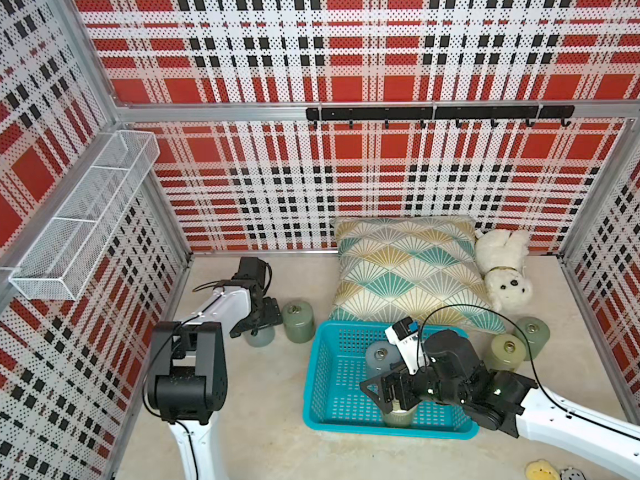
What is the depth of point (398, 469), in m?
0.839
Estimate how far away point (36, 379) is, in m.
0.707
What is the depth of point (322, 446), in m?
0.872
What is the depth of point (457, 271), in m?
0.991
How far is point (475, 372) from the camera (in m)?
0.600
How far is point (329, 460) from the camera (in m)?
0.856
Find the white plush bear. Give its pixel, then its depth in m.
(501, 257), 1.103 m
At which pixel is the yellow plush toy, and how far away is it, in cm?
(541, 471), 81.1 cm
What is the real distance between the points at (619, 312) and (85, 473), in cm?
129.3
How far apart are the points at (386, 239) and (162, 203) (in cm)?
62.3
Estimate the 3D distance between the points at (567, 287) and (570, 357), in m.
0.238
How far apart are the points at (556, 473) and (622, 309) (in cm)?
47.6
